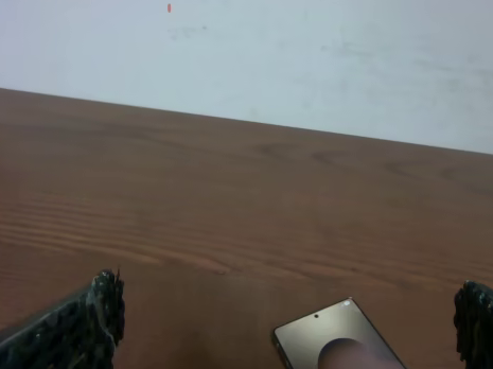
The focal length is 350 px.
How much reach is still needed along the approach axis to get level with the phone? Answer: ~0.108 m
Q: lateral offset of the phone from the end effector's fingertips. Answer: right: 0.026 m
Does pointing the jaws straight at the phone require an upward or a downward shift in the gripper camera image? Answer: down
